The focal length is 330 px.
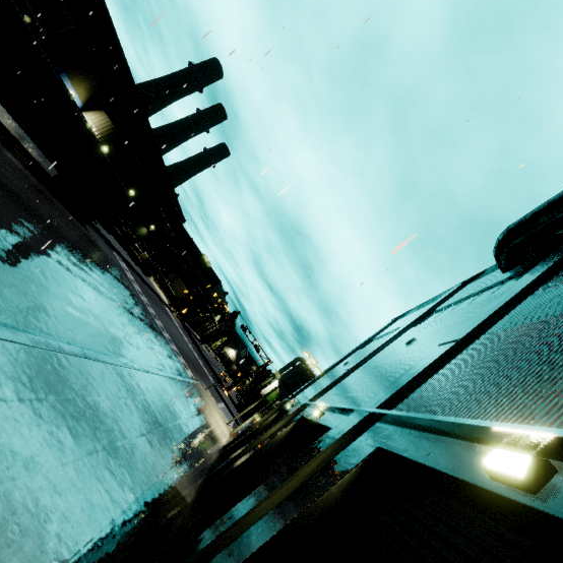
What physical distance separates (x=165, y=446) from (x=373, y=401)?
730 cm

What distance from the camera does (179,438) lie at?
12.4 metres

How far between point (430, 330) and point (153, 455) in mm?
9738

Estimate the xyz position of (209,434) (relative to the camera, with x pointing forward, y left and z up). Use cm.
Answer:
(1866, 424, -904)

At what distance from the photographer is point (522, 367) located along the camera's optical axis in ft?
14.5

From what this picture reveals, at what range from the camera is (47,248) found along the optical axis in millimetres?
12488

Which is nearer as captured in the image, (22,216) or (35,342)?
(35,342)

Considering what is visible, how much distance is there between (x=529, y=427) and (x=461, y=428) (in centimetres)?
95

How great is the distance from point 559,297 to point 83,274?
17.1 metres

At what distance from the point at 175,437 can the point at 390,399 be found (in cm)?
908

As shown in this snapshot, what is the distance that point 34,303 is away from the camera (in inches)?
336

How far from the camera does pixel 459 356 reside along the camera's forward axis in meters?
6.65

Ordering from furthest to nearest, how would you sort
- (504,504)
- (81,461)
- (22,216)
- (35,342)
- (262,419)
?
(262,419) → (22,216) → (35,342) → (81,461) → (504,504)

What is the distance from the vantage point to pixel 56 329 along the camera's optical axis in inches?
346

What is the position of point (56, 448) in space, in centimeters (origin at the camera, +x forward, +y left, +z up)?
(529, 381, -284)

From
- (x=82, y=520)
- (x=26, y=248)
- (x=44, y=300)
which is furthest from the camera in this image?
(x=26, y=248)

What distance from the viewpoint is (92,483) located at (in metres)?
5.63

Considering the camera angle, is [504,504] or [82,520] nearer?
[504,504]

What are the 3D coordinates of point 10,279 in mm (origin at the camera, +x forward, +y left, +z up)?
(8107, 6888, 20)

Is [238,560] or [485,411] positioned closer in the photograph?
[485,411]

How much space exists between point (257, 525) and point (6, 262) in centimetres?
889

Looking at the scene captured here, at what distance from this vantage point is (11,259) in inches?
350

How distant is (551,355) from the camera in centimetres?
424
